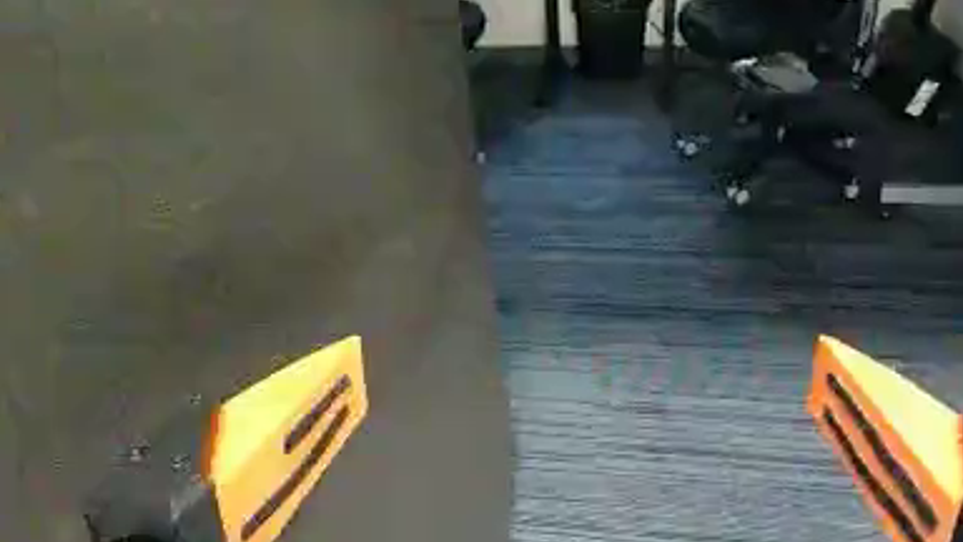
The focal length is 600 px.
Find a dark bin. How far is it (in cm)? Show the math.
Pixel: (610, 11)
Endpoints: (578, 30), (645, 30)
Size in the image = 645 - 578 = 67 px
Actual size ≈ 32.1 cm
Distance = focal length × actual size / size in the image = 600 × 32.1 / 67 = 287.5 cm
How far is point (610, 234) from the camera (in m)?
1.806
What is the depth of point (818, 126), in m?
2.268
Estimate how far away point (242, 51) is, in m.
0.318
